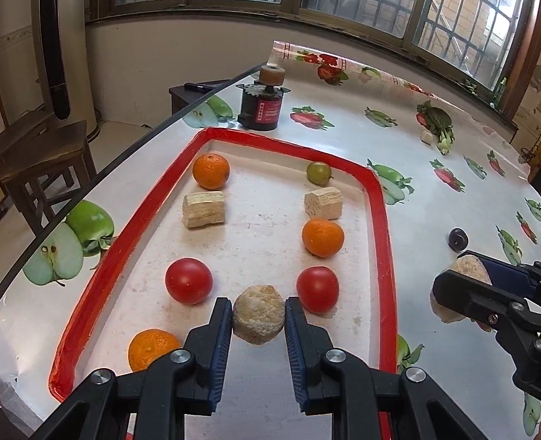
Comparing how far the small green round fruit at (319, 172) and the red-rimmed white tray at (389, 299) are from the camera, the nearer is the red-rimmed white tray.
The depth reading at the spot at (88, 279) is 167 millimetres.
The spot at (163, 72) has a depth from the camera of 1386 millimetres.
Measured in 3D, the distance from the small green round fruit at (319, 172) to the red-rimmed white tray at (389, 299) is 155 millimetres.
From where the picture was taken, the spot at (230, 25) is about 1126 millimetres away.
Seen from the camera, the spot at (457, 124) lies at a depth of 546 millimetres.
